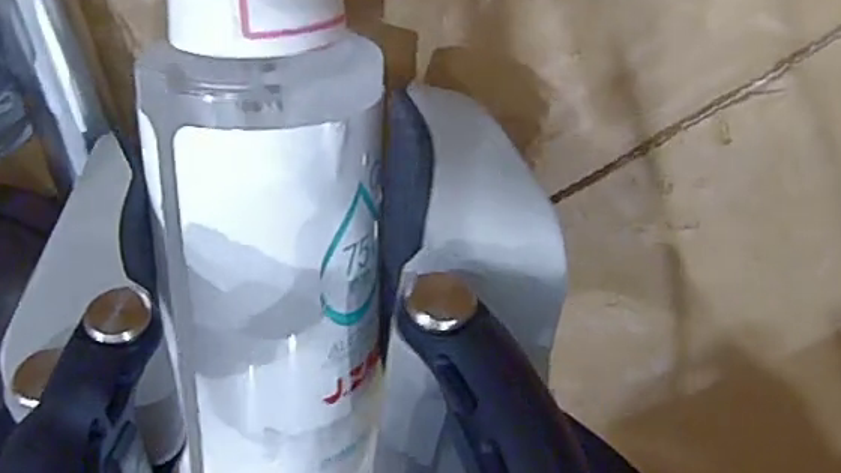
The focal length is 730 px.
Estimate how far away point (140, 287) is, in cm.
10.0
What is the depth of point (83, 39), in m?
0.130
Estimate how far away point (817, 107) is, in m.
0.123
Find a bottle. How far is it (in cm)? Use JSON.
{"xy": [257, 101], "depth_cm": 9.6}
